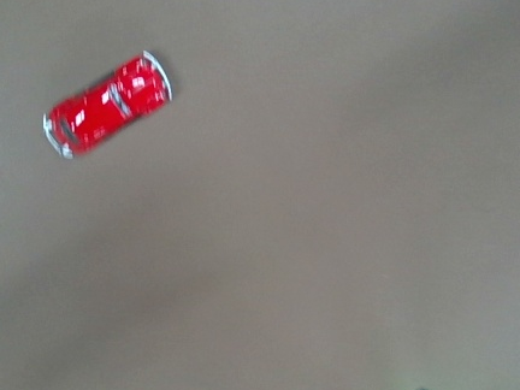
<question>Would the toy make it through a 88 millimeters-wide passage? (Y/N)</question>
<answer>Y.</answer>
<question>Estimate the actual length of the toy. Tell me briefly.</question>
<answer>Roughly 122 millimeters.</answer>
